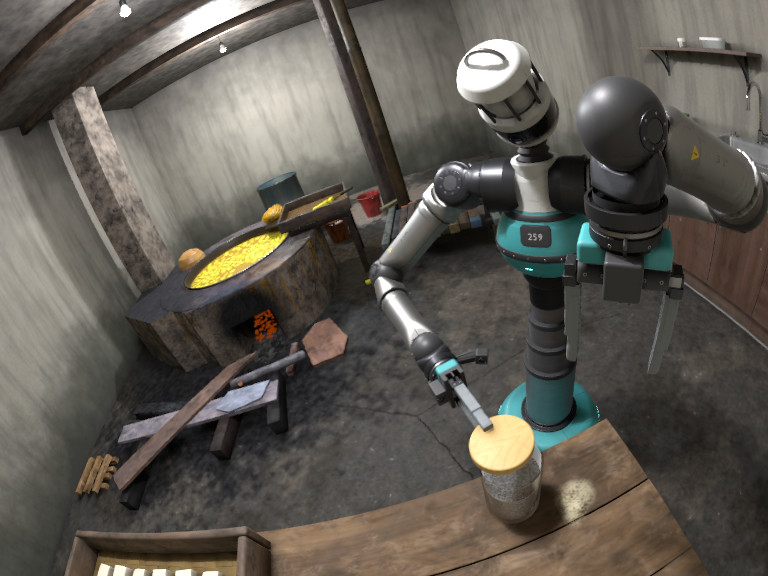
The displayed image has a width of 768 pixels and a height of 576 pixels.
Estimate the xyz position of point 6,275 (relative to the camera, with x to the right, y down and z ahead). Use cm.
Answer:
(-296.2, -9.8, 168.5)

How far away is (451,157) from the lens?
535.2cm

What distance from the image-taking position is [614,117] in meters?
0.174

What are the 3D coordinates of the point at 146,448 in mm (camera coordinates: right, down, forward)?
(-1501, 1015, 1761)

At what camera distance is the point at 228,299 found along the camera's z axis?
232.4 centimetres

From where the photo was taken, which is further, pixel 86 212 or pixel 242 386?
pixel 86 212

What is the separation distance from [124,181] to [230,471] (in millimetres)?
2919

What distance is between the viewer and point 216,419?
75.21 inches

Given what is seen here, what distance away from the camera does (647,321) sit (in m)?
1.644

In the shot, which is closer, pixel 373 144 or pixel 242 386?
pixel 242 386

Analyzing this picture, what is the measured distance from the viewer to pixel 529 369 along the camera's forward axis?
3.031 ft

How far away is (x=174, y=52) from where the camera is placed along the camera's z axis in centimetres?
273.7

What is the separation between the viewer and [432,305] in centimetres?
243.4

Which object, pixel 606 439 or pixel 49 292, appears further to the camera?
pixel 49 292

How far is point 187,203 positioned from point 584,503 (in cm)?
593.6

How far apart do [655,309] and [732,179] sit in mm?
1989

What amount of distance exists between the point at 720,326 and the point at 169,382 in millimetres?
3953

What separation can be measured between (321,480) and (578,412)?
1.186 meters

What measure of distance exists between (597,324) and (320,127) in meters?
4.514

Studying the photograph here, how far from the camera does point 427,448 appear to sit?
1526mm

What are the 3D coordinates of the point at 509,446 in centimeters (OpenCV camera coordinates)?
(18.3, 23.1, 46.5)

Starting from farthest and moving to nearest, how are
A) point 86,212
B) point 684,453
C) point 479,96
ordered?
1. point 86,212
2. point 684,453
3. point 479,96

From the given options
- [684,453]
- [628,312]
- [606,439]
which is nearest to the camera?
[606,439]
